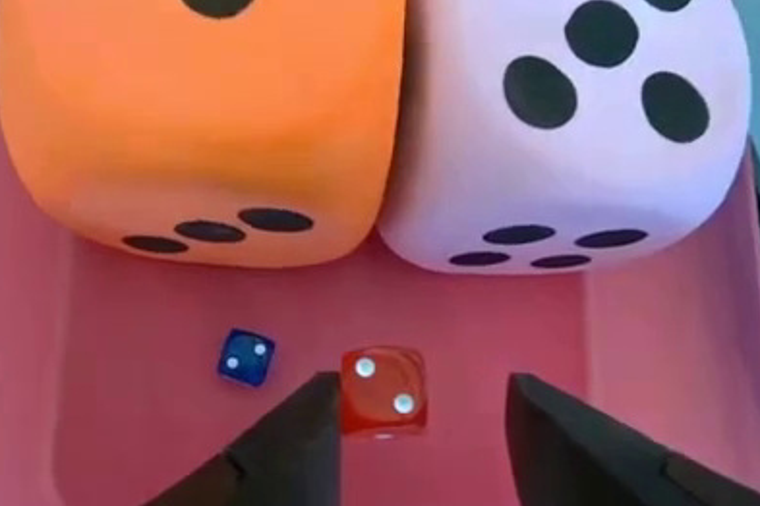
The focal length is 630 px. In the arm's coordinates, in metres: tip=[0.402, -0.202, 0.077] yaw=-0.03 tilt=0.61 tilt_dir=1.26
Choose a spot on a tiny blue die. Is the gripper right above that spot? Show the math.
Tiny blue die: at (246, 354)
Where the gripper would land: (431, 403)
Gap right in the image ~ -0.034 m
Gap up in the image ~ 0.017 m
Image right, in the arm's axes = (cos(yaw), sin(yaw)) = (cos(-0.03), sin(-0.03)) = (1.000, -0.030)
Image up, in the arm's axes = (-sin(yaw), cos(yaw)) = (0.030, 1.000)
Move = gap right * image right + gap up * image up = -0.034 * (1.000, -0.030) + 0.017 * (0.030, 1.000) = (-0.033, 0.018) m
Target = tip + move = (0.402, -0.202) + (-0.033, 0.018) = (0.369, -0.184) m
Distance to move = sqrt((-0.033)**2 + 0.018**2) = 0.038 m
Lined up (within 0.02 m)? 0.038 >= 0.02, so no
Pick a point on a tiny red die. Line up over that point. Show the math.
Tiny red die: at (383, 393)
Where the gripper would land: (431, 403)
Gap right in the image ~ -0.010 m
Gap up in the image ~ 0.001 m
Image right, in the arm's axes = (cos(yaw), sin(yaw)) = (cos(-0.03), sin(-0.03)) = (1.000, -0.030)
Image up, in the arm's axes = (-sin(yaw), cos(yaw)) = (0.030, 1.000)
Move = gap right * image right + gap up * image up = -0.010 * (1.000, -0.030) + 0.001 * (0.030, 1.000) = (-0.010, 0.001) m
Target = tip + move = (0.402, -0.202) + (-0.010, 0.001) = (0.392, -0.201) m
Distance to move = sqrt((-0.010)**2 + 0.001**2) = 0.010 m
Lined up to begin with (within 0.02 m)? 0.010 < 0.02, so yes
